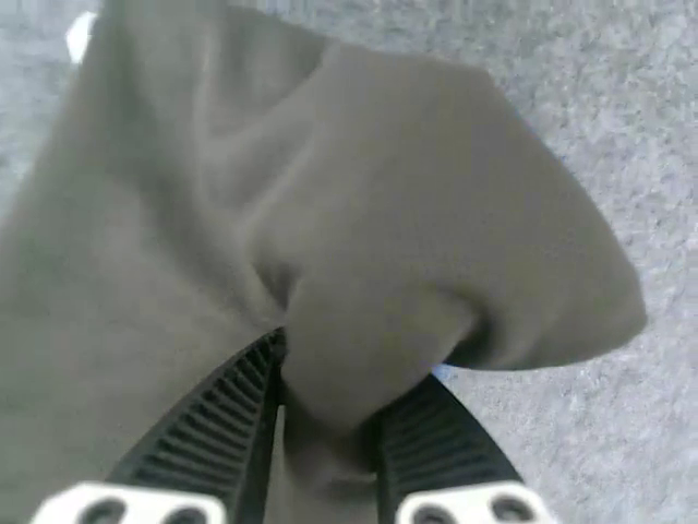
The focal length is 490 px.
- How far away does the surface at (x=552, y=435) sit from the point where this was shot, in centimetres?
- Roughly 23.1 centimetres from the viewpoint.
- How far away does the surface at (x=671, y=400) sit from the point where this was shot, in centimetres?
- Roughly 23.7 centimetres from the viewpoint.
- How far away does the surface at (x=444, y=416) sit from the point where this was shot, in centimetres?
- Roughly 9.8 centimetres from the viewpoint.
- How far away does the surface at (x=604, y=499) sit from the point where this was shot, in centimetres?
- Roughly 24.0 centimetres from the viewpoint.
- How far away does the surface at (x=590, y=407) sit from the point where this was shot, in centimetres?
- Roughly 23.1 centimetres from the viewpoint.
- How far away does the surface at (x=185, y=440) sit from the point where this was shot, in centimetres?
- Roughly 8.8 centimetres from the viewpoint.
